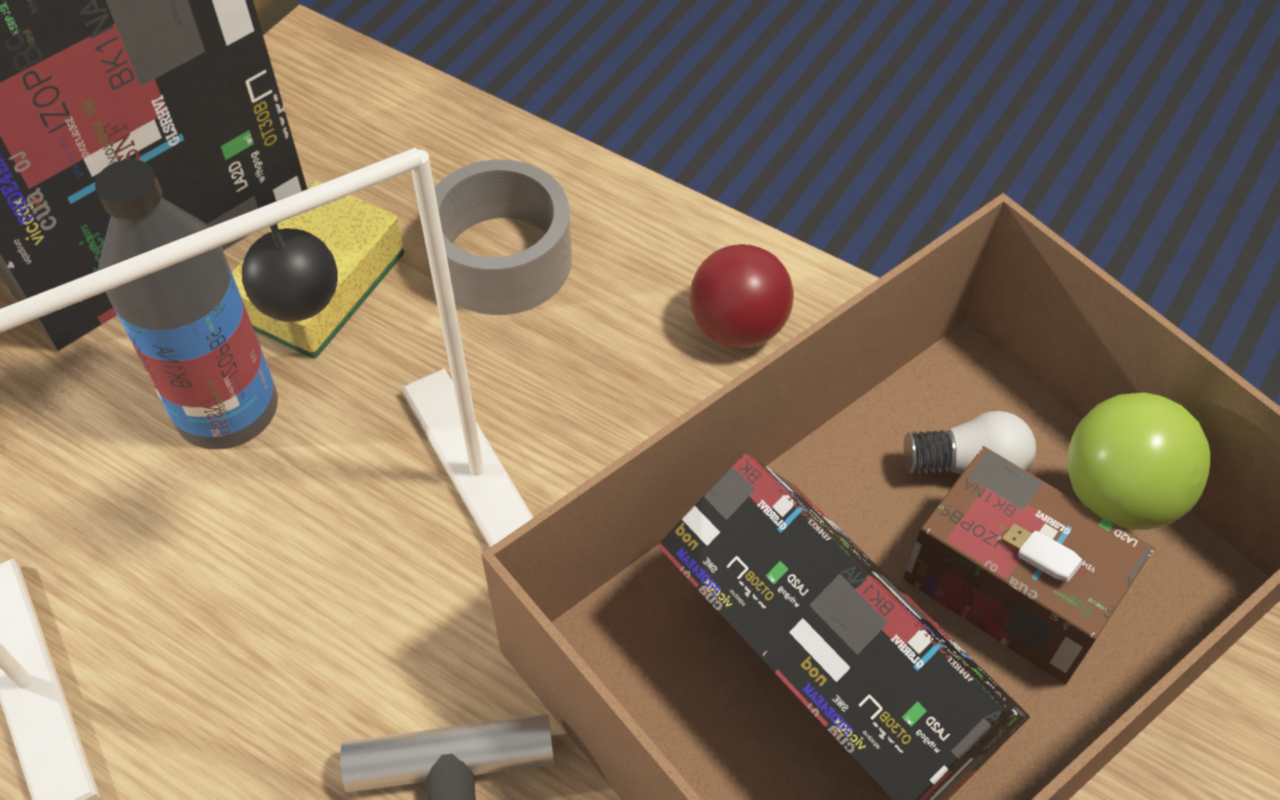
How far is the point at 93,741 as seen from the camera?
751 mm

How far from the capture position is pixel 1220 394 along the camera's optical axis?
75.5 centimetres

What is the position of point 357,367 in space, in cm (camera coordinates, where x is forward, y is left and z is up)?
(89.2, 18.3, 2.1)

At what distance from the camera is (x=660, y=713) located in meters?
0.757

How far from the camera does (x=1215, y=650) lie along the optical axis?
0.700 meters

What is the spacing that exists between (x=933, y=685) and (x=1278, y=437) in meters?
0.249

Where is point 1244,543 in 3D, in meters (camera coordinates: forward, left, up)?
(0.806, -0.354, -0.084)

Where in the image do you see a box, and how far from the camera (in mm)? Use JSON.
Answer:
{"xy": [1010, 584], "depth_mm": 733}

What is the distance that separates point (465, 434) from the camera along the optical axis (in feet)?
2.605

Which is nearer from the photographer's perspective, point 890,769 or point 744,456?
point 890,769

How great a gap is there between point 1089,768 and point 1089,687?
0.110 m

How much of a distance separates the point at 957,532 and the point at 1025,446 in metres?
0.091

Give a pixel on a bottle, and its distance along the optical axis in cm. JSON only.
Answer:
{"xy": [185, 317], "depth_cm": 75.1}

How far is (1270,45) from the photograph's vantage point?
7.107 ft

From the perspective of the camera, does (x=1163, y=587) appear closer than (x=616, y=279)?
Yes

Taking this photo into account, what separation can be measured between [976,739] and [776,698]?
5.82 inches

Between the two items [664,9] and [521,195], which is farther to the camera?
[664,9]

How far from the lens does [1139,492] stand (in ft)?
2.387

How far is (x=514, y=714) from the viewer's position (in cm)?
76.0
